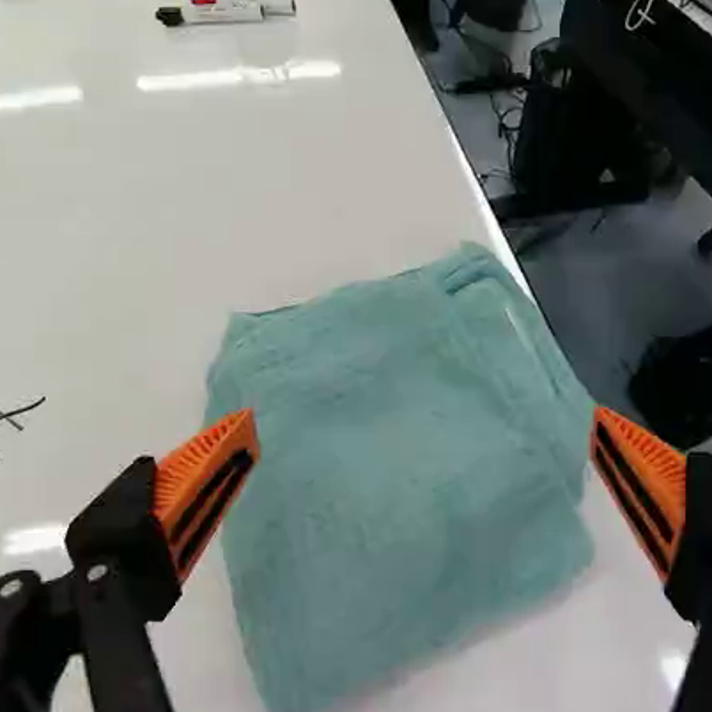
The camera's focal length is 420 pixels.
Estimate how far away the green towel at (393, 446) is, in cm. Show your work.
Actual size ≈ 16.9 cm
Endpoints: (344, 288), (454, 642)
Size in pixels = sqrt((454 - 344)^2 + (642 - 288)^2) = 371 px
Distance from the camera = focal length * actual size / size in pixels = 420 * 16.9 / 371 = 19.1 cm
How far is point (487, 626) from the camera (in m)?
0.194
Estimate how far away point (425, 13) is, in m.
2.052
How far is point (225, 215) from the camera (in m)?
0.329
